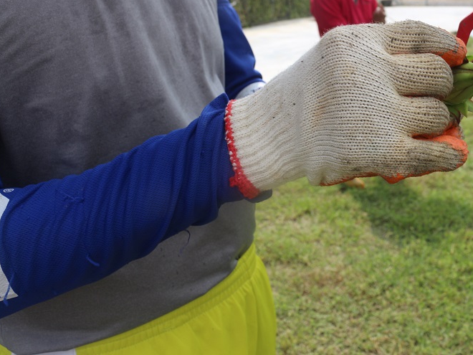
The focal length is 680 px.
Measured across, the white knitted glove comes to 96 millimetres.
